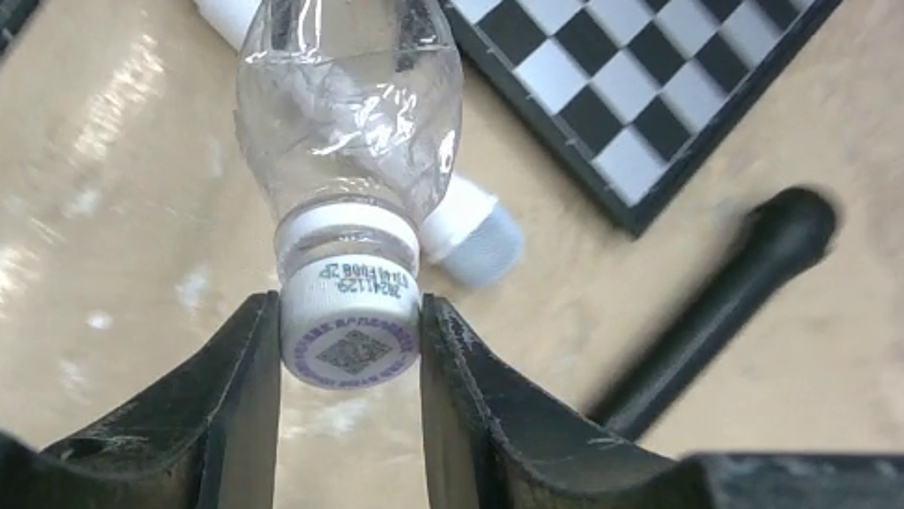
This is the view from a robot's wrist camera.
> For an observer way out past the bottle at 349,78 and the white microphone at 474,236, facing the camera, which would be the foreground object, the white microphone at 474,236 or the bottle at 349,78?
The white microphone
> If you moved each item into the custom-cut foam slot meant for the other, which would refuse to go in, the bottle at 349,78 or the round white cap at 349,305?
The bottle
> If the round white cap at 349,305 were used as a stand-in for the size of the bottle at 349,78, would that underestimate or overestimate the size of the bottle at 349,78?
Underestimate
